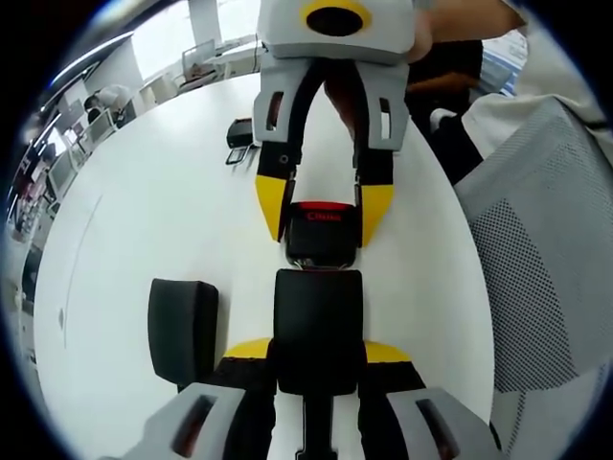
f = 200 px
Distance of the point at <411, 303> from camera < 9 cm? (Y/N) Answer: N
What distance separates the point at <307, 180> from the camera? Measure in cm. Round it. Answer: It's about 18 cm away.
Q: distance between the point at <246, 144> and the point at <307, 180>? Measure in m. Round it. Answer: Just about 0.09 m.
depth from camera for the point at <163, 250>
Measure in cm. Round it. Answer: It's about 15 cm away.
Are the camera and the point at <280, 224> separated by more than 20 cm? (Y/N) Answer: N
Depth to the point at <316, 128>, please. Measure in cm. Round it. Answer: Roughly 23 cm.
